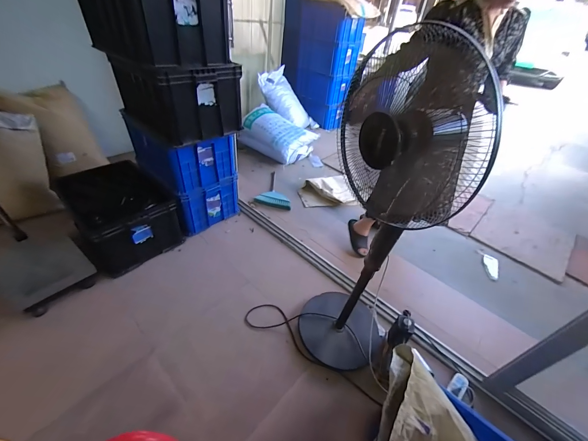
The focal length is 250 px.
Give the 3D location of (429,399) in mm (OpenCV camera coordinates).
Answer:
(342, 452, 643)

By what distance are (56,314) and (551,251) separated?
273.4 cm

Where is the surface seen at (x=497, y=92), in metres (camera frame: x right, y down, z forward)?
(0.316, -0.200, 0.397)

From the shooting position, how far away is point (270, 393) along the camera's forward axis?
3.045 feet

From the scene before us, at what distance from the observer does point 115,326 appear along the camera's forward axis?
1057 mm

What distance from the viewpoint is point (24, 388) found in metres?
0.824

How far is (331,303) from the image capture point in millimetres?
1200

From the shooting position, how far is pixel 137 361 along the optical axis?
1042 mm

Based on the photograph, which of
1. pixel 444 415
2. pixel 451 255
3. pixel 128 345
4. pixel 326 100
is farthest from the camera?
pixel 326 100

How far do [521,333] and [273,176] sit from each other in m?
1.726

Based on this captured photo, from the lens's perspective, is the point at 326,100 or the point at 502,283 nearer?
the point at 502,283

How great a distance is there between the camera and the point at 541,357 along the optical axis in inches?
32.44

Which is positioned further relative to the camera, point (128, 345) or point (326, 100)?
point (326, 100)

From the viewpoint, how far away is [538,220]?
1871 millimetres

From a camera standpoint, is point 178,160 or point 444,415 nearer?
point 444,415

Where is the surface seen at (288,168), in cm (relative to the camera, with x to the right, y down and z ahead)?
(-5.3, -43.9, 214.1)

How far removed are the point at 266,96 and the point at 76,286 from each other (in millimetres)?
2098

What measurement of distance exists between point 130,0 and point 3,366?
121.3 centimetres

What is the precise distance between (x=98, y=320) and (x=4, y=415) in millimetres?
333

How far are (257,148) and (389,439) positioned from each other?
2.135m

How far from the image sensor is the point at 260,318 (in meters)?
1.168

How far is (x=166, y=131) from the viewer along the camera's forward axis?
106.9 cm

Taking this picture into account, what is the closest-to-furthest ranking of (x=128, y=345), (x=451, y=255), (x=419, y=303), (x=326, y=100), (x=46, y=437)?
(x=46, y=437) → (x=128, y=345) → (x=419, y=303) → (x=451, y=255) → (x=326, y=100)
